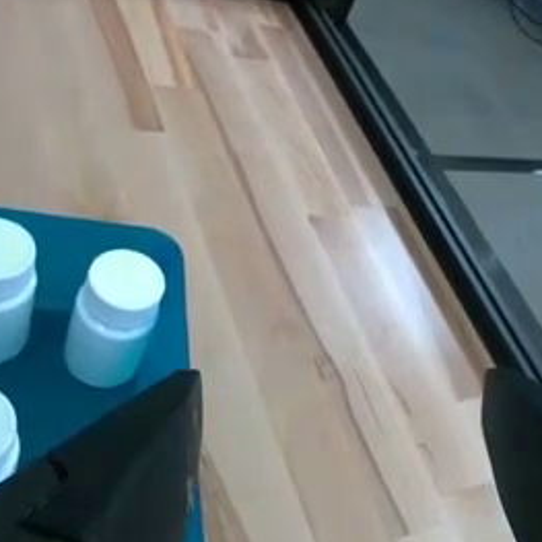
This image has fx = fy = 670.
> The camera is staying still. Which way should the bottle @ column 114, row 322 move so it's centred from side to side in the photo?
right
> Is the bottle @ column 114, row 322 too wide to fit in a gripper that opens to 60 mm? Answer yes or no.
no
